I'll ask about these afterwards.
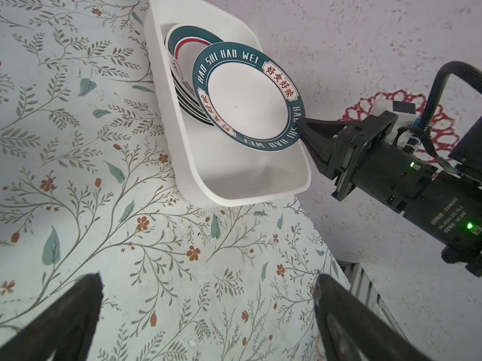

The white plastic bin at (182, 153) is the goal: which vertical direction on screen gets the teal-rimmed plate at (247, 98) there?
down
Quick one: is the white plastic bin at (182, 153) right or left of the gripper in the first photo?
left
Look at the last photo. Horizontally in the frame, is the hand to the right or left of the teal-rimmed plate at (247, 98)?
left
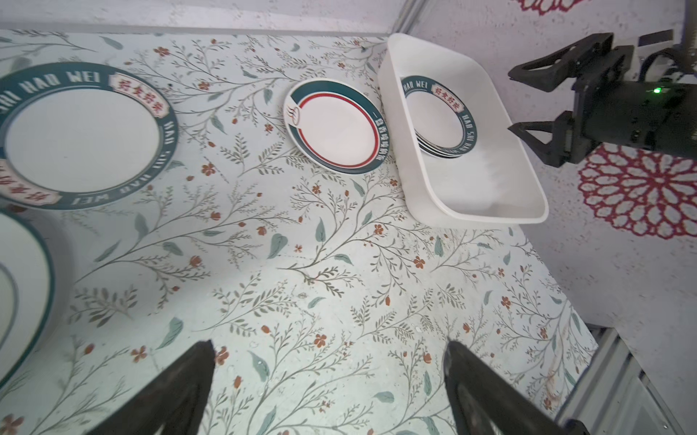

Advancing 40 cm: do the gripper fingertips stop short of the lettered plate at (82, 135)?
Nope.
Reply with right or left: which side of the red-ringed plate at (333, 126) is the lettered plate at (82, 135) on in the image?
left
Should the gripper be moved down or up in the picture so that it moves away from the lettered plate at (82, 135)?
down
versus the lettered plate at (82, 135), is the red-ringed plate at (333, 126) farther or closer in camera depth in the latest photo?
farther
